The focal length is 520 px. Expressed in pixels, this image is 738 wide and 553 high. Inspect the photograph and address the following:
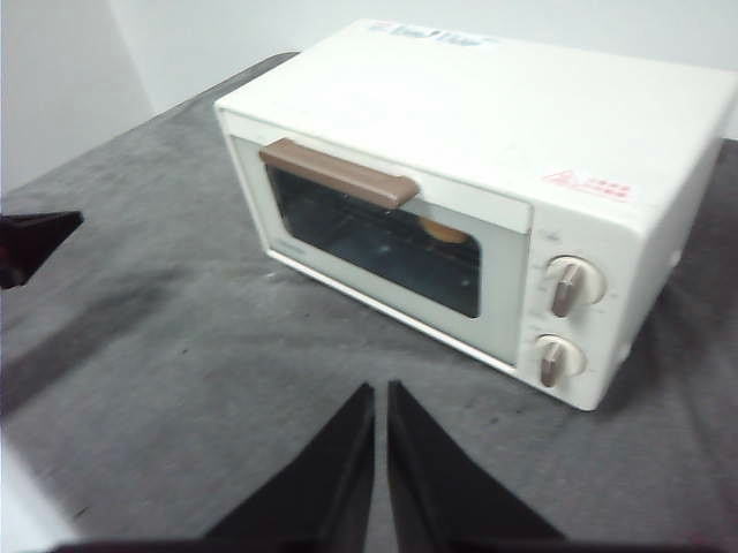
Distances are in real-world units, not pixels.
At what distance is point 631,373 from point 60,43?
1.516m

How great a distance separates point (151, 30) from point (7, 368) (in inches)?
43.84

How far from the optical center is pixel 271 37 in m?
1.100

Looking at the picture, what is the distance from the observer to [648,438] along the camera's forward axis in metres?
0.398

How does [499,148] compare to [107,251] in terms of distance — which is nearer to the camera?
[499,148]

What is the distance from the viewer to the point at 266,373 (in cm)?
48.4

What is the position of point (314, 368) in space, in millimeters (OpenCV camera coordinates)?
(-60, 87, 483)

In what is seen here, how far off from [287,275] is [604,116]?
0.357 m

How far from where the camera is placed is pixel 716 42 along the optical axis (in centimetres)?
61.7

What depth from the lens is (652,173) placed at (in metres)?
0.304

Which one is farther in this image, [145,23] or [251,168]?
[145,23]

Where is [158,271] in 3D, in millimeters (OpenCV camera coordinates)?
(-257, -4, 611)

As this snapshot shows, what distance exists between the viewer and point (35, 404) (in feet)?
1.610

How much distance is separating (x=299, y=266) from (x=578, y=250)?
314 millimetres

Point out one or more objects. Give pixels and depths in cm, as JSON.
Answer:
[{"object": "oven", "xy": [484, 196], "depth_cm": 32.4}, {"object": "handle", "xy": [338, 174], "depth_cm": 36.7}]

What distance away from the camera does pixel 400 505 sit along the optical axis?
0.101 m

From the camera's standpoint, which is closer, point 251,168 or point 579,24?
point 251,168

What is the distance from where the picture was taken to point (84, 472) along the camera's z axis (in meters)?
0.434
